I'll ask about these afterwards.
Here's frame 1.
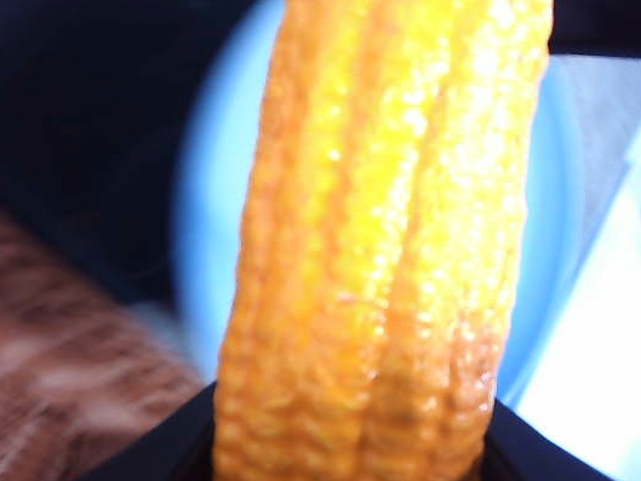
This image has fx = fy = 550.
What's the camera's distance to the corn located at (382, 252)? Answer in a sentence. By my estimate, the corn located at (382, 252) is 72 mm from the camera.
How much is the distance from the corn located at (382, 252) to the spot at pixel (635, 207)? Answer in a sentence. The spot at pixel (635, 207) lies at a distance from the corn located at (382, 252) of about 439 mm.
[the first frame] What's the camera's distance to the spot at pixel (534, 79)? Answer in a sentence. The camera is separated from the spot at pixel (534, 79) by 80 mm.
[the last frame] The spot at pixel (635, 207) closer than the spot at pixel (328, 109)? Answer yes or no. no
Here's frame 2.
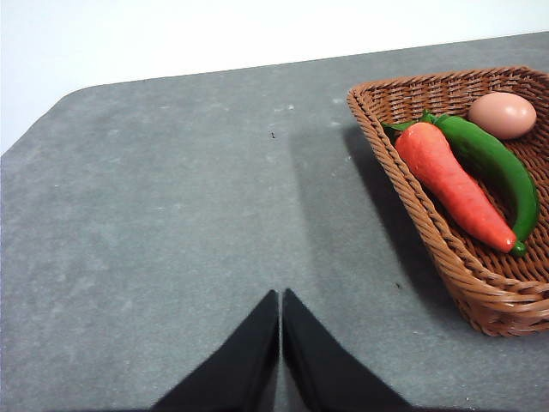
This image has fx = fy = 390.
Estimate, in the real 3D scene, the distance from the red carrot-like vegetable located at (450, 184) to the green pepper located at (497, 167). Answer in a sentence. Between the red carrot-like vegetable located at (450, 184) and the green pepper located at (497, 167), the distance is 49 mm.
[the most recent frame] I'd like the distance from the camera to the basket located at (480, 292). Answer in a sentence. The range from the camera to the basket located at (480, 292) is 182 mm.
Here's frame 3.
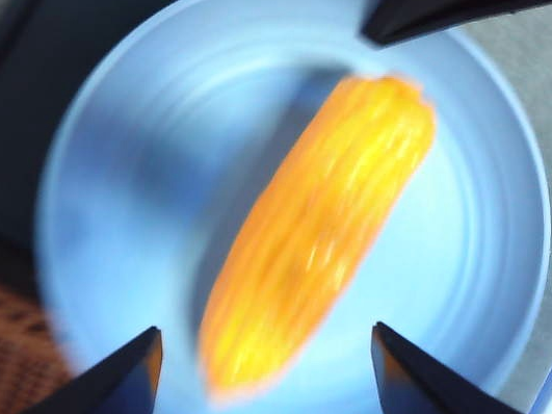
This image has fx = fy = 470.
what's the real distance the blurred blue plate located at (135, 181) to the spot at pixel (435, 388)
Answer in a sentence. The vector from the blurred blue plate located at (135, 181) to the spot at pixel (435, 388) has a length of 177 mm.
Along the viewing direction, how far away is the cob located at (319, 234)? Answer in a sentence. The range from the camera to the cob located at (319, 234) is 198 mm.
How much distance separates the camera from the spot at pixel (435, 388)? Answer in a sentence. Looking through the camera, the spot at pixel (435, 388) is about 87 mm away.
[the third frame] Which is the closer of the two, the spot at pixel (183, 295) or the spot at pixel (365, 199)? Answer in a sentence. Looking at the spot at pixel (183, 295) and the spot at pixel (365, 199), the camera sits closer to the spot at pixel (365, 199).
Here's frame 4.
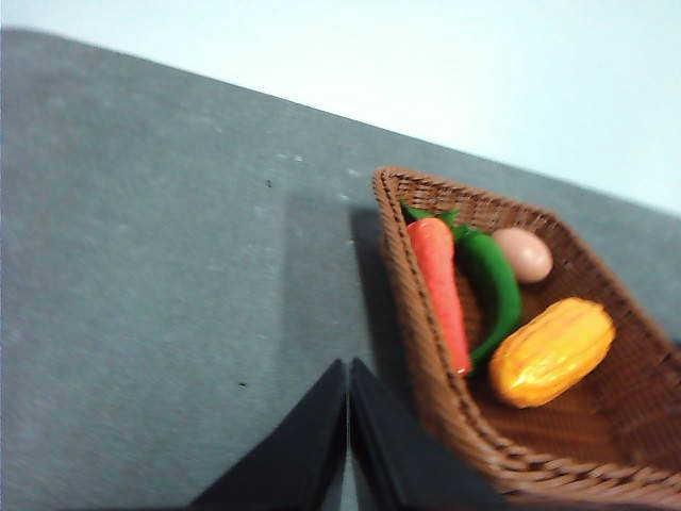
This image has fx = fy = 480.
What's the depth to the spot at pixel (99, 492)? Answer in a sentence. By my estimate, the spot at pixel (99, 492) is 198 mm from the camera.
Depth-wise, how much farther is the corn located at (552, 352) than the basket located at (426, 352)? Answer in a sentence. The corn located at (552, 352) is more remote from the camera than the basket located at (426, 352) by 48 mm.
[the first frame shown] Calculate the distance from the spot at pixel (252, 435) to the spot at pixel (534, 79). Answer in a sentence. The direct distance between the spot at pixel (252, 435) and the spot at pixel (534, 79) works out to 65 mm.
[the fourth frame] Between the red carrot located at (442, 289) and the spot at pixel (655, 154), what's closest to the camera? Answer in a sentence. Of the red carrot located at (442, 289) and the spot at pixel (655, 154), nearest the camera position is the red carrot located at (442, 289).
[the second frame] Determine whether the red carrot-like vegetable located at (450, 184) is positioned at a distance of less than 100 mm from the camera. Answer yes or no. no
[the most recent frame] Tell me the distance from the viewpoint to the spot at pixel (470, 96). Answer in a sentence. The z-distance from the camera to the spot at pixel (470, 96) is 733 mm.
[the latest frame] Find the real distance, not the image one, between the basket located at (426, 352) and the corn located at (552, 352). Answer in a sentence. A string stretched from the basket located at (426, 352) to the corn located at (552, 352) would measure 96 mm.
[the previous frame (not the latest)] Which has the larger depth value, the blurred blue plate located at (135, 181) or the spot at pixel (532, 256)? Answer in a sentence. Measured from the camera, the farther of the blurred blue plate located at (135, 181) and the spot at pixel (532, 256) is the spot at pixel (532, 256).
